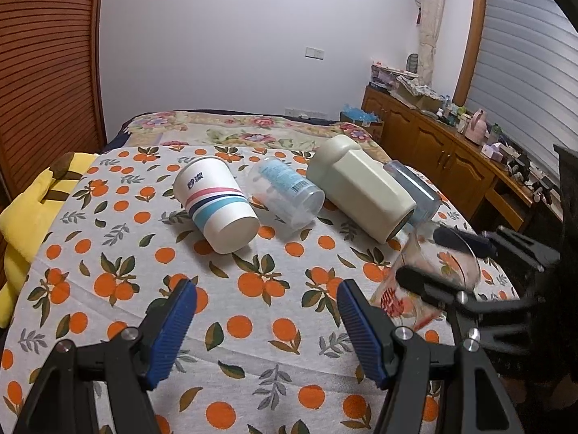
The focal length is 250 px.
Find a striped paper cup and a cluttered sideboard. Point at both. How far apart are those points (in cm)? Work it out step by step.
Striped paper cup: at (206, 188), depth ~ 23.1 cm
Cluttered sideboard: at (476, 184), depth ~ 106.6 cm
Difference across the image ~ 128.3 cm
Depth difference = 106.6 - 23.1 = 83.5 cm
Total distance = sqrt(difference across the image**2 + depth difference**2) = sqrt(128.3**2 + 83.5**2) = 153.1 cm
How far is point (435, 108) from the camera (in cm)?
148.5
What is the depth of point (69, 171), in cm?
43.7
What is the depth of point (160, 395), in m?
0.13
